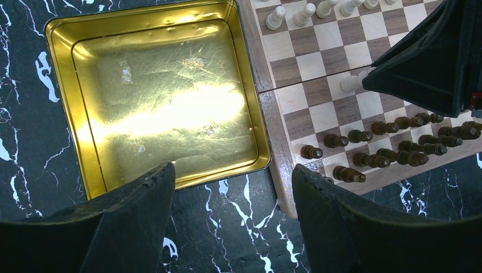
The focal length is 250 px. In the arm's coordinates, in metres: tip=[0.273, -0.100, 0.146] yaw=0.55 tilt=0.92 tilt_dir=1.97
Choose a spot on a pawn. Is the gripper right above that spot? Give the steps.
Pawn: pixel (302, 16)
Spot straight below the gripper: (212, 157)
Error right in the picture: about 0.091 m
Error up in the picture: about 0.149 m
Picture right, in the arm's axes = (cos(yaw), sin(yaw)) = (cos(0.55), sin(0.55)) = (0.853, 0.523)
Picture up, in the arm's axes = (-sin(yaw), cos(yaw)) = (-0.523, 0.853)
Move = error right * picture right + error up * picture up = 0.091 * (0.853, 0.523) + 0.149 * (-0.523, 0.853) = (0.000, 0.175) m
Target = tip + move = (0.273, -0.100) + (0.000, 0.175) = (0.273, 0.075) m
Distance to move = sqrt(0.000^2 + 0.175^2) = 0.175 m
Lined up (within 0.02 m)? 0.175 >= 0.02, so no
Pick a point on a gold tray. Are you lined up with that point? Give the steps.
Gold tray: pixel (153, 67)
Spot straight below the gripper: (212, 157)
Error right in the picture: about -0.064 m
Error up in the picture: about 0.097 m
Picture right, in the arm's axes = (cos(yaw), sin(yaw)) = (cos(0.55), sin(0.55)) = (0.853, 0.523)
Picture up, in the arm's axes = (-sin(yaw), cos(yaw)) = (-0.523, 0.853)
Move = error right * picture right + error up * picture up = -0.064 * (0.853, 0.523) + 0.097 * (-0.523, 0.853) = (-0.105, 0.049) m
Target = tip + move = (0.273, -0.100) + (-0.105, 0.049) = (0.168, -0.051) m
Distance to move = sqrt((-0.105)^2 + 0.049^2) = 0.116 m
Lined up (within 0.02 m)? 0.116 >= 0.02, so no
